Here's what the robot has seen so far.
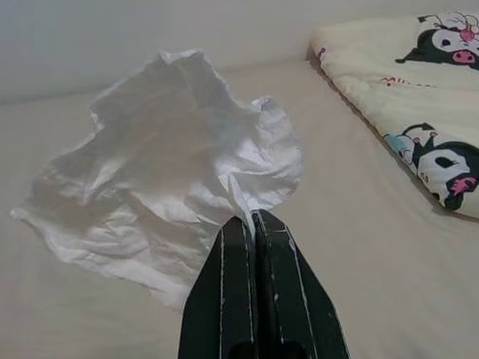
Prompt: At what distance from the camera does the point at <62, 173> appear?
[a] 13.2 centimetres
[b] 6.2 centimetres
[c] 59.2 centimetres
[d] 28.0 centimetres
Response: [a]

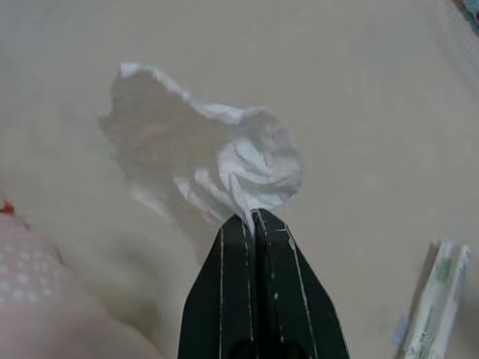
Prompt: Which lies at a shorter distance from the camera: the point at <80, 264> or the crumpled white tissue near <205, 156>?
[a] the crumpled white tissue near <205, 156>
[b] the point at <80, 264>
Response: [a]

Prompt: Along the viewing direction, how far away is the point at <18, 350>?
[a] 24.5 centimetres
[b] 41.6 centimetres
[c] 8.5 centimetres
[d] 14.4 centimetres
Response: [a]

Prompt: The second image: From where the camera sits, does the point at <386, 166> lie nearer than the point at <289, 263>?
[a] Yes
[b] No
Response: [b]

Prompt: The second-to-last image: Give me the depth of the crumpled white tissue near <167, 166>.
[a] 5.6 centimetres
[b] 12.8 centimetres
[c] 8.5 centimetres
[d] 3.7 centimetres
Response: [b]

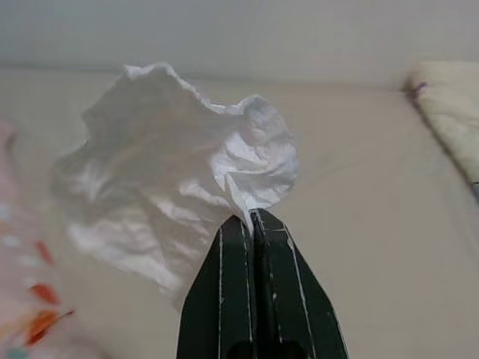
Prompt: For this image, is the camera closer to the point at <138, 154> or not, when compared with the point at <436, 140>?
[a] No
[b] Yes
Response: [b]

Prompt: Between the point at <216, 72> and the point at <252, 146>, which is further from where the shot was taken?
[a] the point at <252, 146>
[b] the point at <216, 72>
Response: [b]

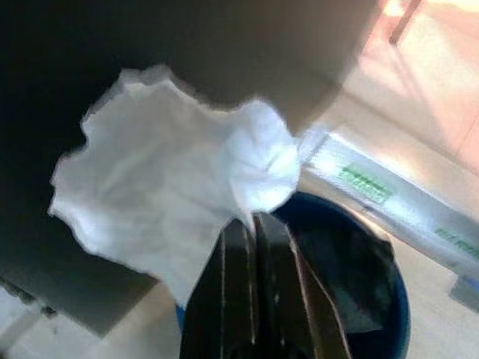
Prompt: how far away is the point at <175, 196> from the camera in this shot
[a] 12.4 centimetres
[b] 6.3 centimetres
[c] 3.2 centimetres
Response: [a]

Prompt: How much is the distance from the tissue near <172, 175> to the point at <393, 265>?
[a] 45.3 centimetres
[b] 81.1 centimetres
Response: [a]

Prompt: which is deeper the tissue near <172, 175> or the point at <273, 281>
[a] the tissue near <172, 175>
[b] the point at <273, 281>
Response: [a]

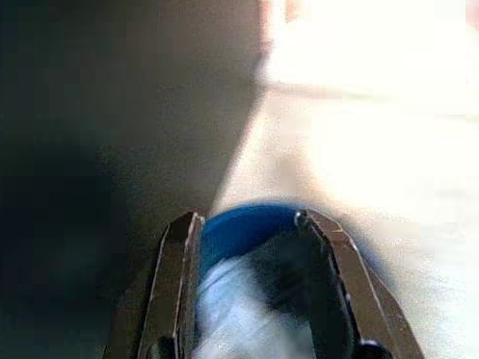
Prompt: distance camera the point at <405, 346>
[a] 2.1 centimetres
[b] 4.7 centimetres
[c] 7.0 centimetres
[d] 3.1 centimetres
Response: [c]

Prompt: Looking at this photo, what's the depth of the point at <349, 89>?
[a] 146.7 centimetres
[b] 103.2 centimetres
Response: [b]

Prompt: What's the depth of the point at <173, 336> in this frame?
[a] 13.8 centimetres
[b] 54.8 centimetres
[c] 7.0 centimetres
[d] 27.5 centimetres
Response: [c]

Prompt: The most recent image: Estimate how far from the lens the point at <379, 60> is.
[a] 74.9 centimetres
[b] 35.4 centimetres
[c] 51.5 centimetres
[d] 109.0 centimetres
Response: [d]

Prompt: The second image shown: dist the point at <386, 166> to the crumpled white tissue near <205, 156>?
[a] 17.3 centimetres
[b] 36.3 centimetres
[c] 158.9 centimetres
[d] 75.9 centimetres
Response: [b]

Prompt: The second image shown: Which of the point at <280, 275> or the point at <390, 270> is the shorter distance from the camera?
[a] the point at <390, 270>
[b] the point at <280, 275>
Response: [b]

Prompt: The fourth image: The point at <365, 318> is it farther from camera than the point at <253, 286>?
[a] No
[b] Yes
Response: [b]

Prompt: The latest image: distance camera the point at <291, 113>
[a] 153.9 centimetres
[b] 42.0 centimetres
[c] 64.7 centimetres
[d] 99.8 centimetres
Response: [d]

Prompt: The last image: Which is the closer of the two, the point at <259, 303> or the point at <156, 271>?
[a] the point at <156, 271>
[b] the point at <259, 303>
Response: [a]

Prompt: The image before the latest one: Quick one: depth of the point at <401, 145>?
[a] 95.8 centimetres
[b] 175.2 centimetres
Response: [a]

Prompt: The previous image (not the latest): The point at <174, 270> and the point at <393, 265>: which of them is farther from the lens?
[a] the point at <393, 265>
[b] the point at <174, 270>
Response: [a]

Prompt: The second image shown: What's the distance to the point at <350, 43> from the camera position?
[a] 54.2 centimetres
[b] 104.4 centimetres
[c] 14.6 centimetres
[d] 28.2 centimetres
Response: [a]

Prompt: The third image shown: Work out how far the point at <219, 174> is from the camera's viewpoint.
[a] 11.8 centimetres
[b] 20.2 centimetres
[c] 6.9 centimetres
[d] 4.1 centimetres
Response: [a]

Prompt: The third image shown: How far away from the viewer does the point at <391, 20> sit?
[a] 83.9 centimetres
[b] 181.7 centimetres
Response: [a]

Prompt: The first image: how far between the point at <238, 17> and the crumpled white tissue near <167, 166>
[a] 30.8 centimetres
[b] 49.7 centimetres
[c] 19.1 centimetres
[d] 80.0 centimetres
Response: [d]

